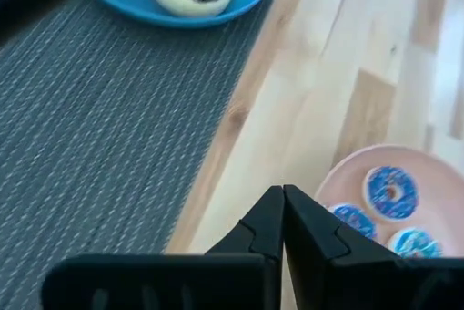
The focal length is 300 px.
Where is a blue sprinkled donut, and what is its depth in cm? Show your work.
Pixel: (412, 242)
Edge pixels: (388, 242), (438, 242)
Size in the image = 438 - 388 = 50 px
True size: about 4.3 cm
Depth = focal length * true size / size in the image = 300 * 4.3 / 50 = 25.8 cm
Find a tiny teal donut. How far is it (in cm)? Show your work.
Pixel: (389, 190)
Edge pixels: (391, 167), (391, 220)
Size in the image = 220 - 167 = 53 px
True size: about 4.6 cm
Depth = focal length * true size / size in the image = 300 * 4.6 / 53 = 26.0 cm
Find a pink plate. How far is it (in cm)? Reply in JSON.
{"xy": [452, 214], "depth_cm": 27.1}
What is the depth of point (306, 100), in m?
0.282
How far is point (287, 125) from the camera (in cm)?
26.8
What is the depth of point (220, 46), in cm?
27.6
